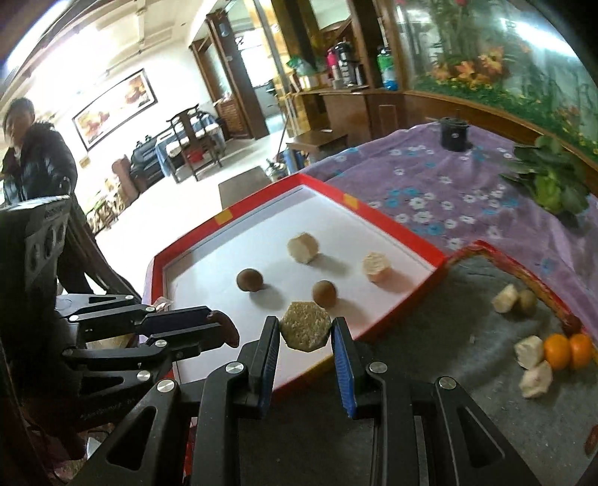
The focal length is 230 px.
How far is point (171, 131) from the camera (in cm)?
257.4
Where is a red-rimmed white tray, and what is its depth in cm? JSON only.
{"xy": [196, 272], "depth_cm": 27.6}
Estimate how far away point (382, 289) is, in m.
0.192
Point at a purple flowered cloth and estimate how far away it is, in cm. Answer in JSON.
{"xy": [453, 199], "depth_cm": 25.6}
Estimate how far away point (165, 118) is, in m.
3.173
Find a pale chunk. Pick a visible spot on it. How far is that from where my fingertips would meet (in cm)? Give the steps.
Where the fingertips would meet: at (303, 329), depth ≈ 12.9 cm
Pale chunk: at (306, 324), depth ≈ 11.2 cm
Ahead = object depth - fingertip depth = 11.2 - 12.9 = -1.7 cm
Right of the fingertips ≈ 0.1 cm
Down from the fingertips ≈ -0.7 cm
Distance = √(ahead² + right² + down²) = √((-1.7)² + 0.1² + (-0.7)²) = 1.8 cm
